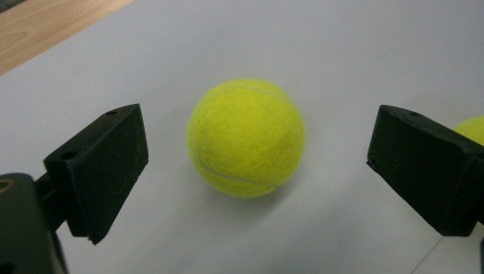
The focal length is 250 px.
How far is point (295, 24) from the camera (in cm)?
21.4
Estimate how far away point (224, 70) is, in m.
0.20
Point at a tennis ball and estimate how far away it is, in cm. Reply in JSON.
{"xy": [245, 127], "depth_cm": 11.3}
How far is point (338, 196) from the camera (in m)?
0.16
